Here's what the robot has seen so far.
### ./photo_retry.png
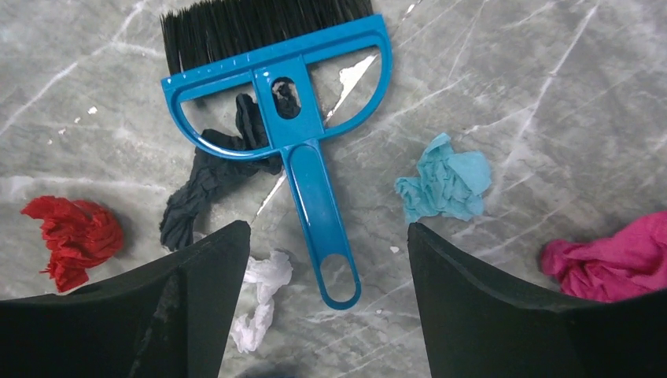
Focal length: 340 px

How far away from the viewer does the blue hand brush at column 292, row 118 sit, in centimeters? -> 15.8 centimeters
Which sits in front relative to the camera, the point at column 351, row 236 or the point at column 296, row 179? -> the point at column 296, row 179
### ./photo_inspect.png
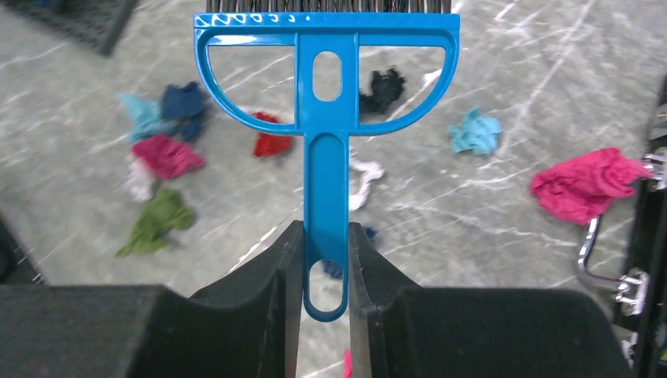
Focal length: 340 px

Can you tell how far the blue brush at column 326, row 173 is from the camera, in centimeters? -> 13.8 centimeters
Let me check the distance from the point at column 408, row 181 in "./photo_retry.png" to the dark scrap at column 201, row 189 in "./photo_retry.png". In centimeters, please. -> 10.0 centimeters
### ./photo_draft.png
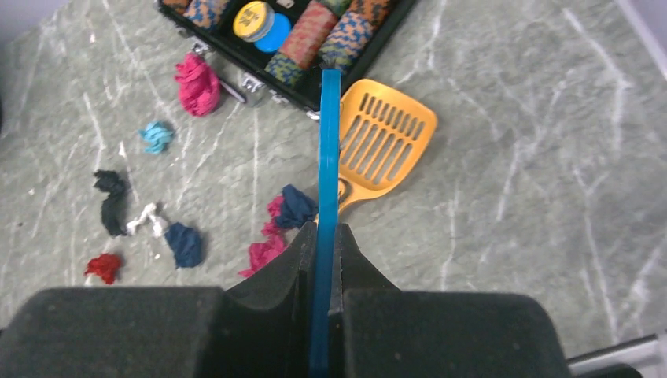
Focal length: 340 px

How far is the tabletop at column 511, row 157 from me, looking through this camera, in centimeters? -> 34.5 centimeters
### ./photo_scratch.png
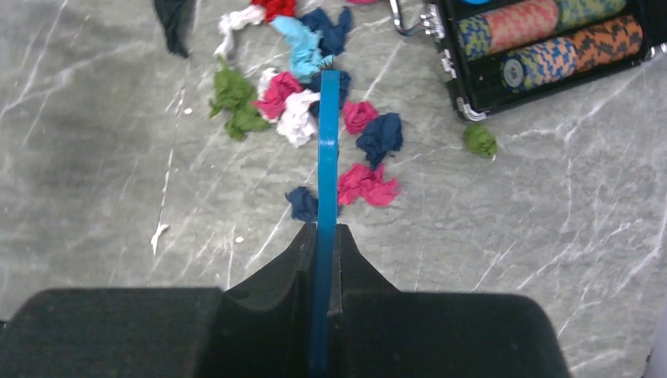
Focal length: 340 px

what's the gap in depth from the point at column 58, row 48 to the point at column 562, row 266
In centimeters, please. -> 6.6 centimeters
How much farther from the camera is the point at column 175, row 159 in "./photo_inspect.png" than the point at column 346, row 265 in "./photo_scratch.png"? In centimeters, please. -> 22.5 centimeters
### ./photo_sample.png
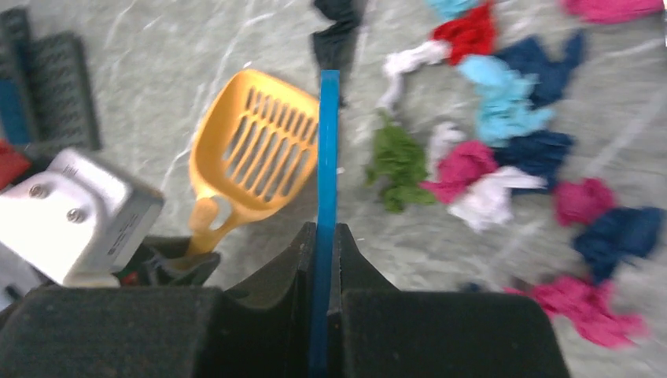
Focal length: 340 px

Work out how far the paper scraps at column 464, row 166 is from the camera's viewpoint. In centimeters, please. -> 21.8 centimeters
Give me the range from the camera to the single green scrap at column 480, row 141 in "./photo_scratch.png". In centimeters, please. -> 35.8 centimeters
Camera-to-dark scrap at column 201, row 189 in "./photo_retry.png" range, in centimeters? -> 16.5 centimeters
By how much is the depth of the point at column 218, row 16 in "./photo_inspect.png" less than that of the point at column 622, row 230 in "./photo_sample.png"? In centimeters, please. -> 7.0 centimeters
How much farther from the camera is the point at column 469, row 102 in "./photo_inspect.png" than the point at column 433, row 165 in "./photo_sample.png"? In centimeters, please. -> 6.5 centimeters
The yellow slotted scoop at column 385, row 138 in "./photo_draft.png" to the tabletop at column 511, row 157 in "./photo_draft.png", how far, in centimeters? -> 13.0 centimeters
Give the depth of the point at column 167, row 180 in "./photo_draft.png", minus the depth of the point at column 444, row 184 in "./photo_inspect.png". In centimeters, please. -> 14.5 centimeters
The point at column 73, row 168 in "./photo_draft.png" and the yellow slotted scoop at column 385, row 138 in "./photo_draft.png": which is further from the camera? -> the point at column 73, row 168 in "./photo_draft.png"
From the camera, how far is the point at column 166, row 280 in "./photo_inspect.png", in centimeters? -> 32.8 centimeters
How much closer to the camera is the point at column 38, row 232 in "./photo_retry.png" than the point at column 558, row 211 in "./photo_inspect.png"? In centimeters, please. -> 8.3 centimeters
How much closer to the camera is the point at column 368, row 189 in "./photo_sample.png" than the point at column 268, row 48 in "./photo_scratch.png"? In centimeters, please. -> 6.3 centimeters
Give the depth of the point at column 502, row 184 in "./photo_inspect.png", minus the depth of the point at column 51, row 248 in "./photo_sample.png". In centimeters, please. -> 17.6 centimeters
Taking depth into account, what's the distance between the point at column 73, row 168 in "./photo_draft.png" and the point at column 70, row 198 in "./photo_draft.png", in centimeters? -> 4.4 centimeters
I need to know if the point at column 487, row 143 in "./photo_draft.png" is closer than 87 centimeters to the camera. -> yes
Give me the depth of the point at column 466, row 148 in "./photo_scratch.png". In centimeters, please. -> 37.2 centimeters
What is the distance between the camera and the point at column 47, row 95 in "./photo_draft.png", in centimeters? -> 53.2 centimeters
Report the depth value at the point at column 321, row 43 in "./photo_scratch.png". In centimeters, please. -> 33.5 centimeters
